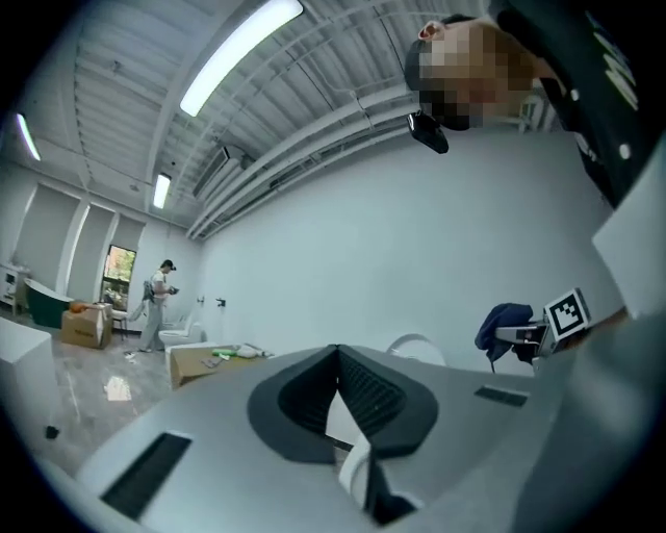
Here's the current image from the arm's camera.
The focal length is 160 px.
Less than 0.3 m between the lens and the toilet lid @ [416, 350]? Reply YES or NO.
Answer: NO
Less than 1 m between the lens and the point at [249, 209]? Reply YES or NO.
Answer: NO
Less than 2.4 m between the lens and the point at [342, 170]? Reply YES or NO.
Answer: YES
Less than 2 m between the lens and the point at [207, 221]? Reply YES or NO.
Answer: NO
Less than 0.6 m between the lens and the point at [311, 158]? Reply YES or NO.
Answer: NO
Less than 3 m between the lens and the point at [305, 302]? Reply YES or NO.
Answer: YES
